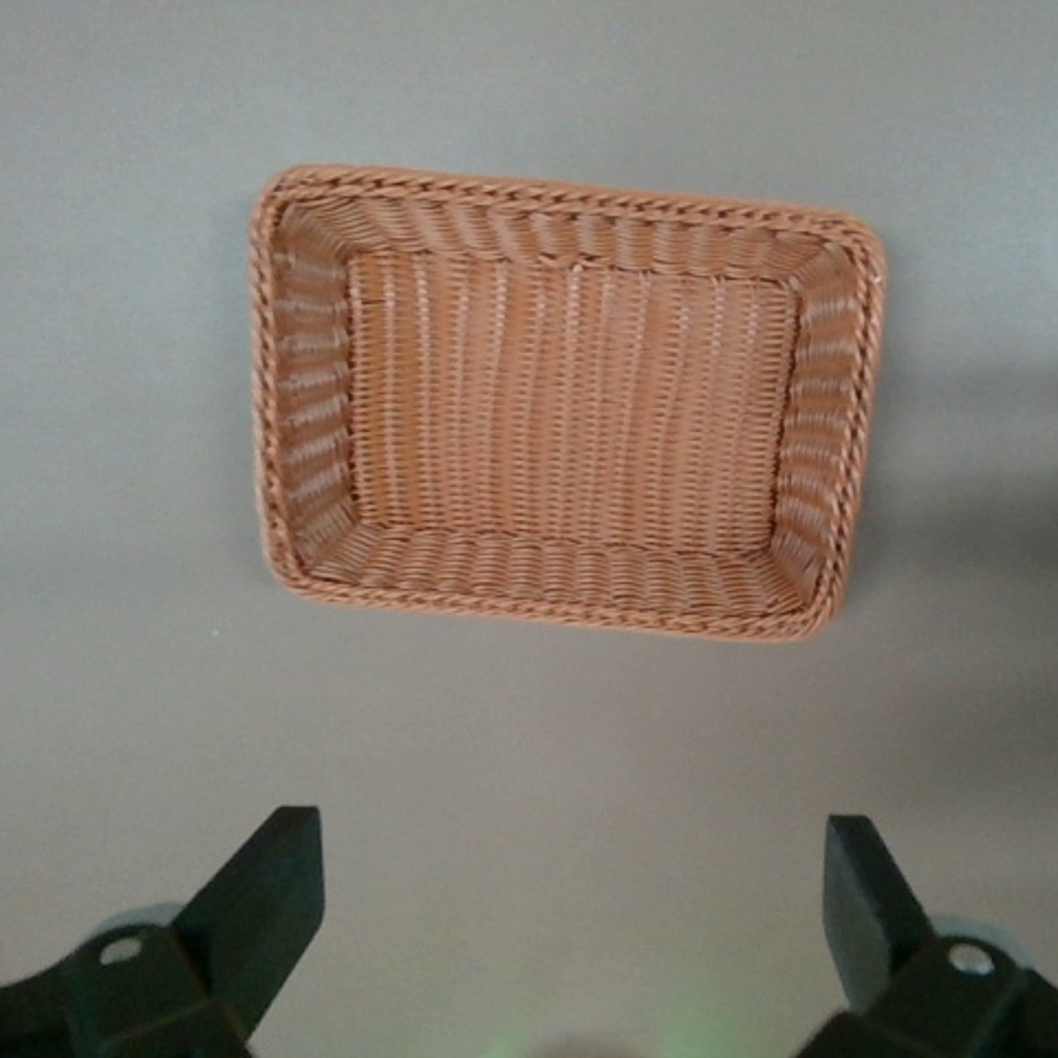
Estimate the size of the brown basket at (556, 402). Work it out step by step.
Actual span ≈ 34.7 cm
Opposite edges: (255, 375), (868, 431)
Apparent span = √((868 - 255)² + (431 - 375)²) = 616 px
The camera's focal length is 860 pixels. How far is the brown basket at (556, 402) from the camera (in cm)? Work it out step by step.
Distance from the camera = focal length · actual span / apparent span = 860 · 34.7 / 616 = 48.4 cm
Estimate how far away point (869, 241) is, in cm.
45.2
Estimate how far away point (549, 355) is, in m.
0.528
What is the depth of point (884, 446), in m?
0.543
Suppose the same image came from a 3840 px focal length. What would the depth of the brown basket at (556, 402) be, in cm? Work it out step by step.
Distance from the camera = focal length · actual span / apparent span = 3840 · 34.7 / 616 = 216.3 cm
